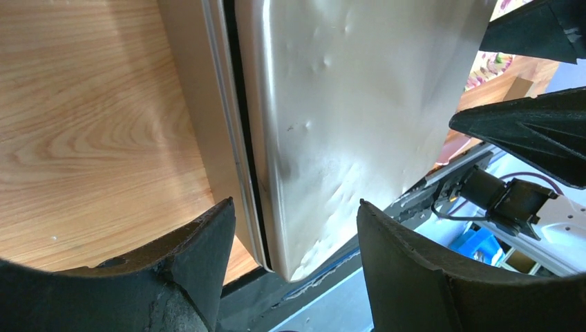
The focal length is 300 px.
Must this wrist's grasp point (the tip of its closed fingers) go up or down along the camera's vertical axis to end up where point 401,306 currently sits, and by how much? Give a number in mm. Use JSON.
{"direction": "down", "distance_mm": 22}

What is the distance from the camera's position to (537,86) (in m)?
0.59

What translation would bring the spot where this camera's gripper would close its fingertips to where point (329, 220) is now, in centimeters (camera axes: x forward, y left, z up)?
(1.9, -1.9, -1.2)

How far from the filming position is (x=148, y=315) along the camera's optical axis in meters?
0.06

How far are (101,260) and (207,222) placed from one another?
118mm

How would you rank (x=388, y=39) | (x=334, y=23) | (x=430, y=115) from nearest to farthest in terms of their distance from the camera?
1. (x=334, y=23)
2. (x=388, y=39)
3. (x=430, y=115)

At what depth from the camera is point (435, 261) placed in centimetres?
7.6

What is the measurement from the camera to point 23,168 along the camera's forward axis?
13.0 cm

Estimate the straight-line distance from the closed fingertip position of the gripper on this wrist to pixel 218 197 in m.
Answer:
0.06

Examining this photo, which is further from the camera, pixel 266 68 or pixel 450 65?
pixel 450 65

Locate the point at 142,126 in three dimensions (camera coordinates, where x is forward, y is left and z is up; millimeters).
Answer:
(153, 80, 22)

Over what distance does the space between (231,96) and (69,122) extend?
0.273ft

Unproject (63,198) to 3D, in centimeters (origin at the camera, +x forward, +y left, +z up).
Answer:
(14.7, 11.7, -1.5)

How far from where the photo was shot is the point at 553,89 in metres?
0.66

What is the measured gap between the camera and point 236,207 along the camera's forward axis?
159 mm

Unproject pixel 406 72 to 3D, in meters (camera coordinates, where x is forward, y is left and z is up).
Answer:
(0.150, -0.055, 0.049)

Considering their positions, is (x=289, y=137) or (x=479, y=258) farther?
(x=479, y=258)

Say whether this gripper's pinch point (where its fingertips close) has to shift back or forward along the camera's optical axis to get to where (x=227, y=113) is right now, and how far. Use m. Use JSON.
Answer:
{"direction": "back", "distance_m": 0.035}

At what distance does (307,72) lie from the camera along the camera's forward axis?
10.6cm

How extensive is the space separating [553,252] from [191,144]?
2.591 feet

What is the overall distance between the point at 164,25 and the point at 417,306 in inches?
5.84

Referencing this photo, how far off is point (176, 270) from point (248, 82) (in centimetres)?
6.2

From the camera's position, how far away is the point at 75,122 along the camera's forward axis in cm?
13.4

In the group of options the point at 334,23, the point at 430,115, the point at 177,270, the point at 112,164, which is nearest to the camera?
the point at 177,270

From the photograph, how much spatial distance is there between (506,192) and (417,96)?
45.5 cm

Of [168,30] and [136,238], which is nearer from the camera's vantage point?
[168,30]

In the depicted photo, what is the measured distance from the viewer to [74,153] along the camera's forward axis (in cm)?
14.0
